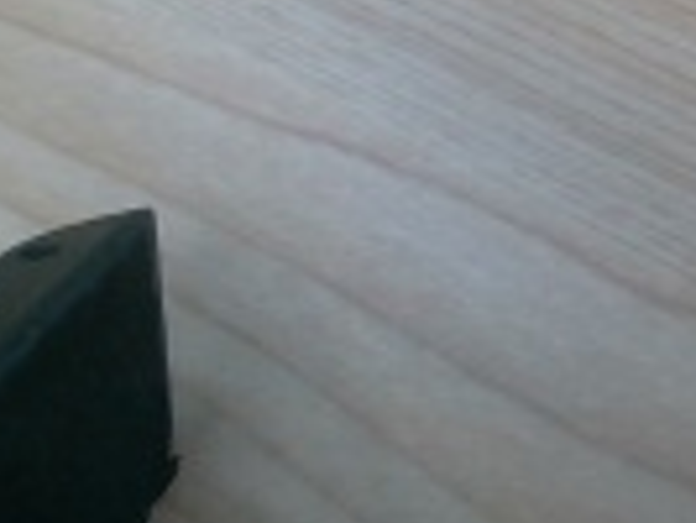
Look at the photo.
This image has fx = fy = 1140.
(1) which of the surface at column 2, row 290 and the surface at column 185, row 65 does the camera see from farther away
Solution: I think the surface at column 185, row 65.
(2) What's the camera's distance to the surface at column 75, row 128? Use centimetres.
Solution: About 12.1 centimetres.
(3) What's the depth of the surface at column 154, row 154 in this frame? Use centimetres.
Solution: Close to 11.9 centimetres.
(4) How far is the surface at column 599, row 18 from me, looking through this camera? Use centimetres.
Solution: I'd estimate 12.0 centimetres.
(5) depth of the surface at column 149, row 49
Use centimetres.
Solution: Somewhere near 12.5 centimetres.
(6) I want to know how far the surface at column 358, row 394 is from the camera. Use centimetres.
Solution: Maybe 10.5 centimetres.
